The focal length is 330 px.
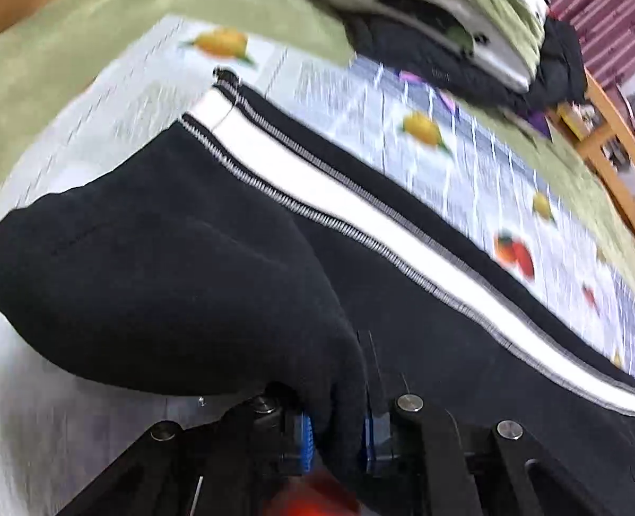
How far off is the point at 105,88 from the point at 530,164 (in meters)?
0.66

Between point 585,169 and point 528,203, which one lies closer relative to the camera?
point 528,203

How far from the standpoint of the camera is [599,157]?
2.657 feet

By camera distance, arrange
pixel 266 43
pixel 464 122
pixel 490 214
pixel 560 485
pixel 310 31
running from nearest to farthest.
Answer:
pixel 560 485
pixel 266 43
pixel 490 214
pixel 310 31
pixel 464 122

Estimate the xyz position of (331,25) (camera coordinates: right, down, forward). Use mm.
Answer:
(17, -362, 413)

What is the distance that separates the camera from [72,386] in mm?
107

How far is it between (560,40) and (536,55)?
0.26 meters

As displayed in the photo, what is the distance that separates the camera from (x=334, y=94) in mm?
298

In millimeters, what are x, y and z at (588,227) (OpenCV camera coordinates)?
(627, -72, 562)

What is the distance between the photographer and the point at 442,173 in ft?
1.04

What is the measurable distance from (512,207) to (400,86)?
0.717 feet

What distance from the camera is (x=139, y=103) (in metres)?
0.20

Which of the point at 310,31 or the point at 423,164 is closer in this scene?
the point at 423,164

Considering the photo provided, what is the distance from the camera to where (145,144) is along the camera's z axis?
172mm

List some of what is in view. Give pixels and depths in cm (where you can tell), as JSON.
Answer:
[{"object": "fruit-print mat", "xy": [393, 101], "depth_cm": 34.0}, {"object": "green bedspread", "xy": [20, 91]}, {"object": "pants", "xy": [243, 271]}]

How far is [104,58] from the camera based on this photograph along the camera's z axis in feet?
0.65

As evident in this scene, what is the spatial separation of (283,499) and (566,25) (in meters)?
1.05

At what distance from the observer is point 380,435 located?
0.228 ft
